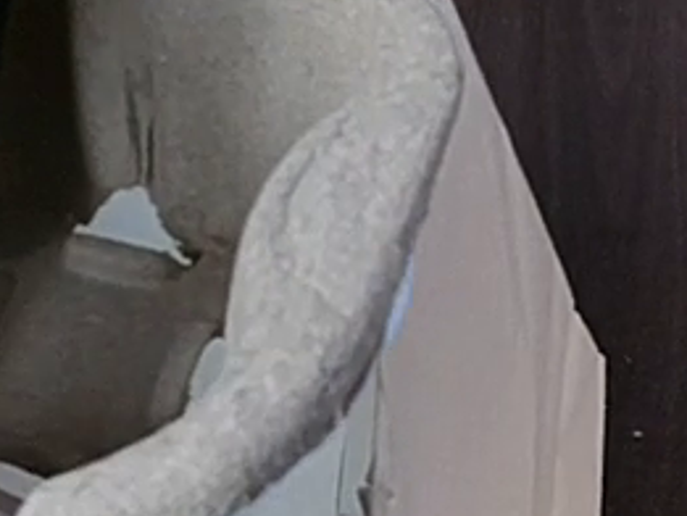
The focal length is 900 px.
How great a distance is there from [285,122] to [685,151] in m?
0.42

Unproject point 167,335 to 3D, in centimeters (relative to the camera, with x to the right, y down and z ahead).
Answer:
(-2.5, 1.1, 12.4)

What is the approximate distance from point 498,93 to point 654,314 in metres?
0.15

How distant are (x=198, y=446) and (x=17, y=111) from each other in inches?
3.45

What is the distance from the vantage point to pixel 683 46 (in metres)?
0.52

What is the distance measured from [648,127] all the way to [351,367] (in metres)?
0.46

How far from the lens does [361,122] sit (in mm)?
93

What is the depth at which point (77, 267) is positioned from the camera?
132mm

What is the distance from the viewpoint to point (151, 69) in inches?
5.12

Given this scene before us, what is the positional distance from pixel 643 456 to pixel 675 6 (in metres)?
0.29

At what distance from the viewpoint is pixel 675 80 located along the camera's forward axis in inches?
19.92

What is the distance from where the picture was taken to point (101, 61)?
0.13 meters

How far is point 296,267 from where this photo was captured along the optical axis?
8.2 cm

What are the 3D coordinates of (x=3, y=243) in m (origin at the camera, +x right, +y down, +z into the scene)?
(-0.054, -0.002, 0.134)

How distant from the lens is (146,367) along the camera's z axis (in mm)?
120

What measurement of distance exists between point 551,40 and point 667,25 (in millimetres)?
81

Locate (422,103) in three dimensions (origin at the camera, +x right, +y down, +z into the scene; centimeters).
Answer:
(0.8, -1.6, 9.4)

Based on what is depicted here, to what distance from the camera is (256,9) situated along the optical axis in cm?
11.8
